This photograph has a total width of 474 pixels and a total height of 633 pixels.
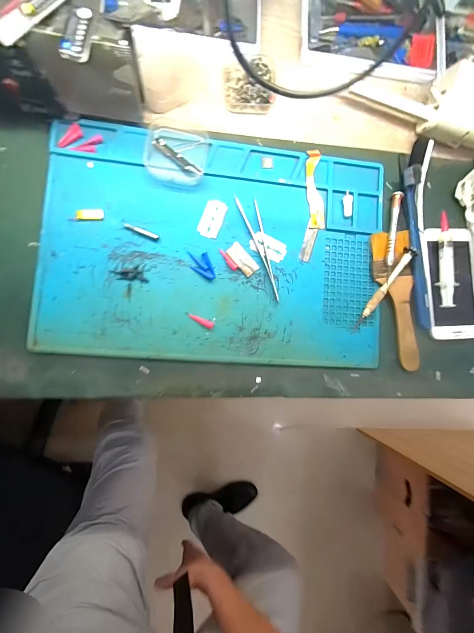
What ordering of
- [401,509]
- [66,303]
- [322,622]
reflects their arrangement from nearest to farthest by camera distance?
[66,303] < [401,509] < [322,622]

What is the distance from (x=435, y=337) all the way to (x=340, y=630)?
139.8cm

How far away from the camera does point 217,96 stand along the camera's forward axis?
33.2cm

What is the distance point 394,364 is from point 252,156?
0.293 metres

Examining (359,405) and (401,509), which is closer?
(401,509)

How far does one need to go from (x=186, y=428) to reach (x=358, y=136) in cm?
101.3

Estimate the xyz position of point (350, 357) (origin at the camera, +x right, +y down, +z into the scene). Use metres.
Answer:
(0.130, 0.047, 0.324)

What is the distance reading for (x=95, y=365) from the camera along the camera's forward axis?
294 mm

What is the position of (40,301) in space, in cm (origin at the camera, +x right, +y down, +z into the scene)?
(-20.1, -1.6, 28.7)

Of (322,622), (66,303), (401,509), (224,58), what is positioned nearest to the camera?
(66,303)

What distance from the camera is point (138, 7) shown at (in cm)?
31.7

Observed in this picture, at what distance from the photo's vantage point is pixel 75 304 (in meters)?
0.292

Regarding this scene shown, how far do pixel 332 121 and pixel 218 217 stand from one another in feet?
0.641

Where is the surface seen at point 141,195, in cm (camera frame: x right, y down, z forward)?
(-10.3, -13.1, 30.4)

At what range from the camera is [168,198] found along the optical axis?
30.8cm

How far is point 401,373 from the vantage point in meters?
0.330

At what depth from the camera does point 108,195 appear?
0.988ft

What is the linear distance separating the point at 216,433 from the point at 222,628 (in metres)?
0.677

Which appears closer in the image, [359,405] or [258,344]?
[258,344]

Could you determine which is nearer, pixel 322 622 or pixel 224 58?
pixel 224 58

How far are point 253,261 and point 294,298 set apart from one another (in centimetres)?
6.3

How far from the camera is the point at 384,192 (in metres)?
0.342

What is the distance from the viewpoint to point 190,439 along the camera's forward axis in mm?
1053
